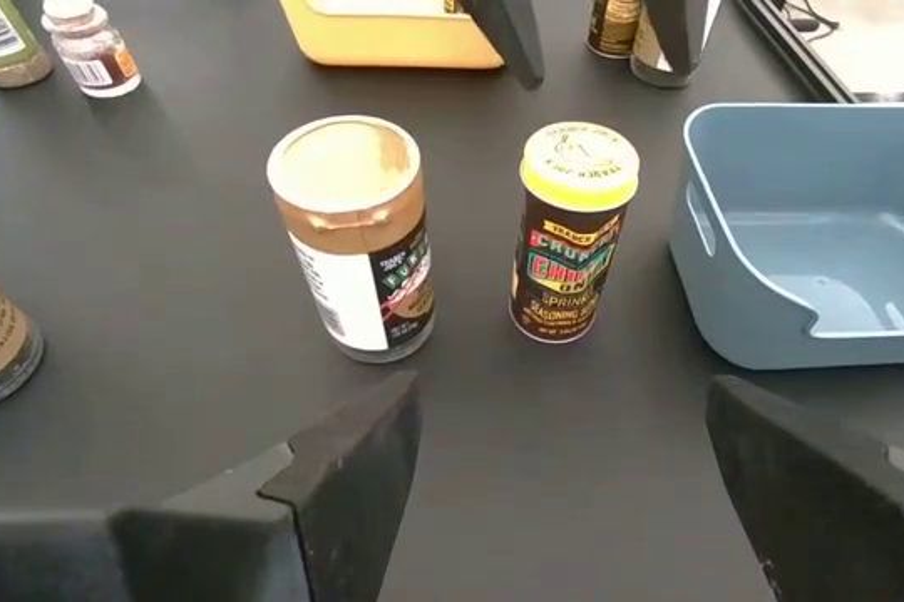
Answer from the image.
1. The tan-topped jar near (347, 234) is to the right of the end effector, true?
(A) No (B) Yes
(A) No
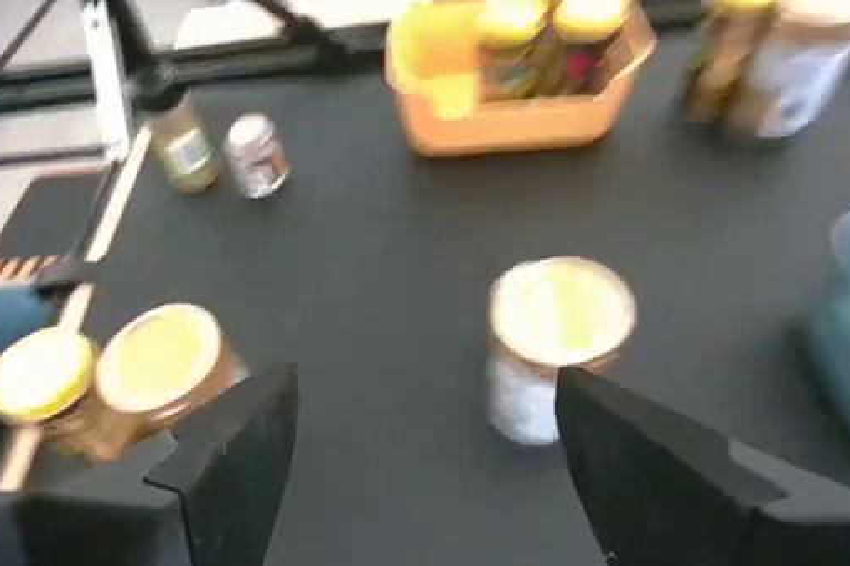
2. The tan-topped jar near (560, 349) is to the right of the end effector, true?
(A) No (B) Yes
(B) Yes
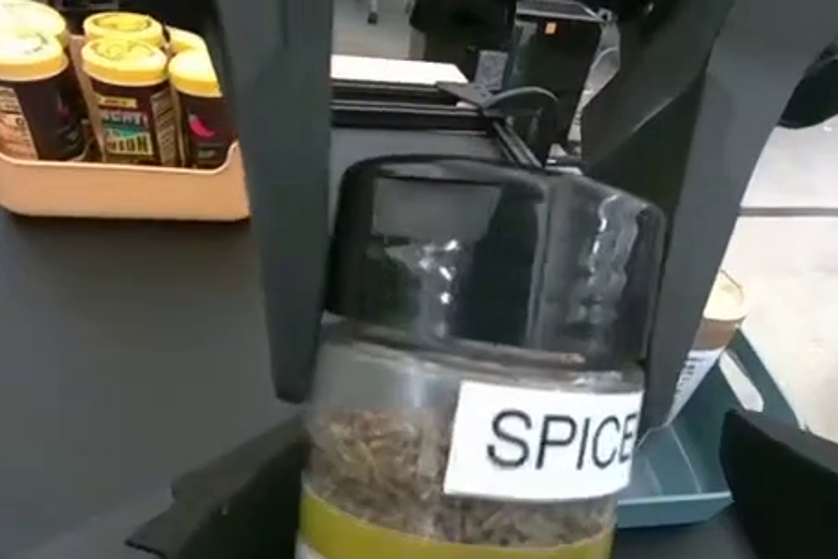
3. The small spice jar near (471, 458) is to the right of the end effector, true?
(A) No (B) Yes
(A) No
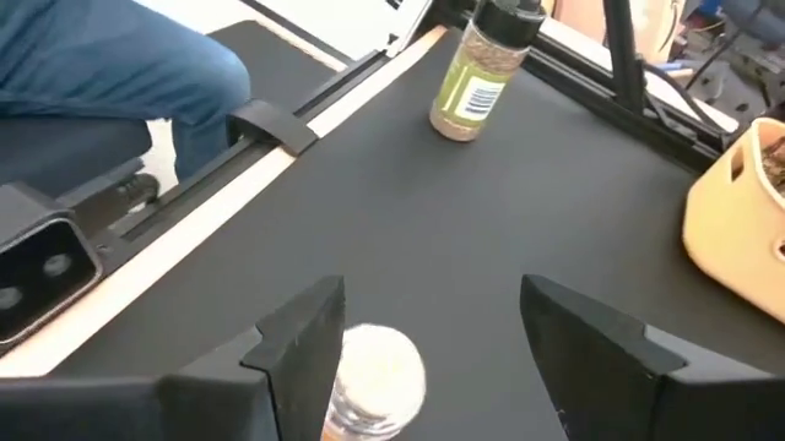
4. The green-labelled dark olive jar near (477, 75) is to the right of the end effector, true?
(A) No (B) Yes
(B) Yes
